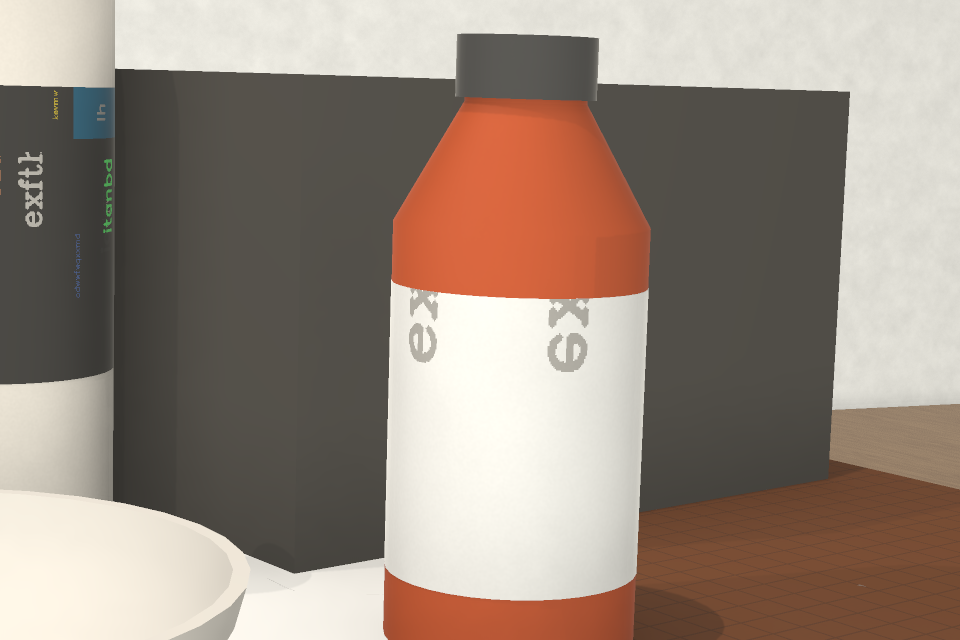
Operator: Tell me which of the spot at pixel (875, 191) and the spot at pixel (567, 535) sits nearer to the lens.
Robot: the spot at pixel (567, 535)
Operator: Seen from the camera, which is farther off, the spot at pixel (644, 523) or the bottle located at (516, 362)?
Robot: the spot at pixel (644, 523)
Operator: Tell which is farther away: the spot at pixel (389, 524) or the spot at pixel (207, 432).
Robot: the spot at pixel (207, 432)
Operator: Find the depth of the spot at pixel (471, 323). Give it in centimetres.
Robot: 36.5 cm
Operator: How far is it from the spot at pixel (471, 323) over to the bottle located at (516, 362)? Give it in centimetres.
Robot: 1.2 cm
